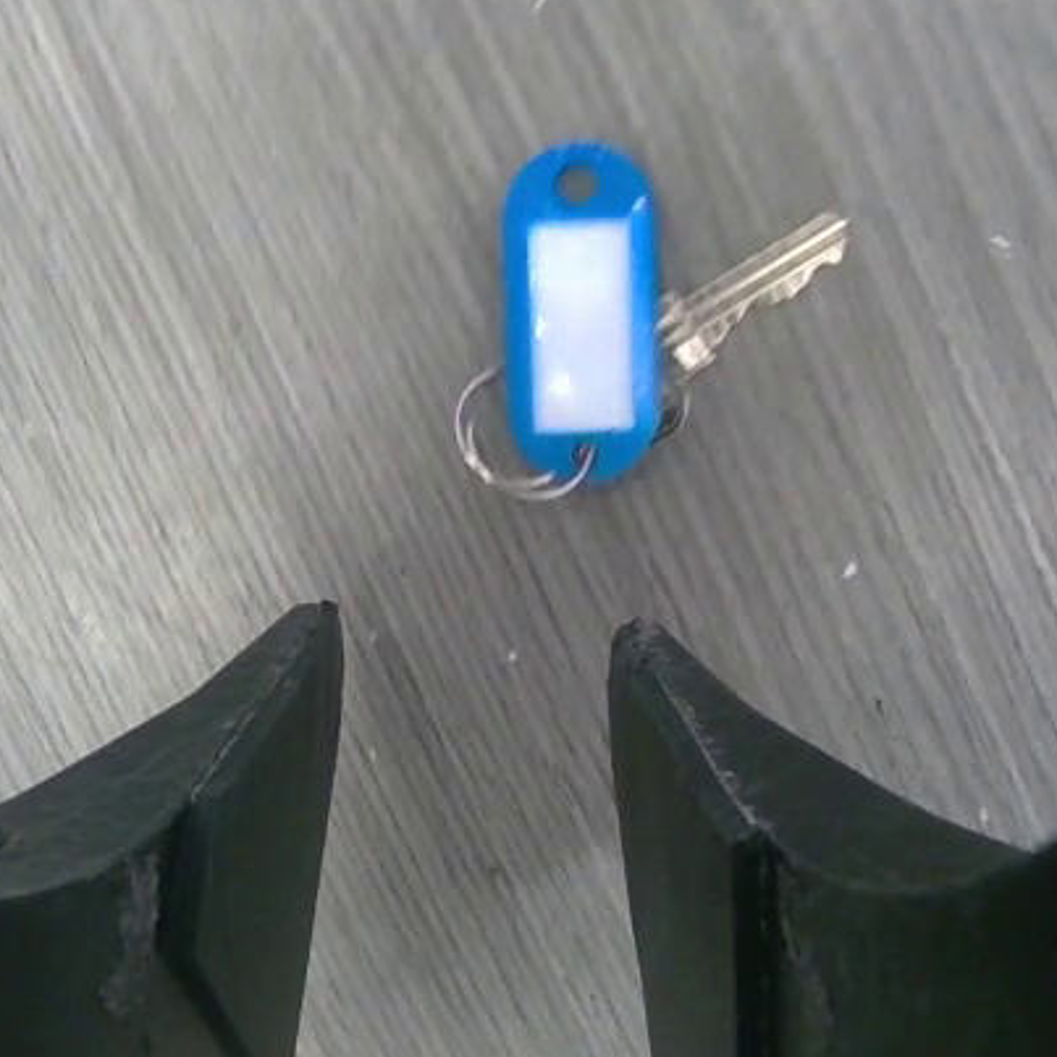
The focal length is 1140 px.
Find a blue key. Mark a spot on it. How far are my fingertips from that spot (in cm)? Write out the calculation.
Where the fingertips would meet: pixel (469, 642), depth ≈ 14.9 cm
Blue key: pixel (578, 221), depth ≈ 15.7 cm
Forward = object depth − fingertip depth = 15.7 − 14.9 = 0.8 cm
Right of the fingertips ≈ 1.5 cm
Down from the fingertips ≈ -5.7 cm
Straight-line distance = √(forward² + right² + down²) = √(0.8² + 1.5² + (-5.7)²) = 5.9 cm
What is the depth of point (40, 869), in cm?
6.7
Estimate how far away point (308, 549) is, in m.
0.17
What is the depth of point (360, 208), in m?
0.17
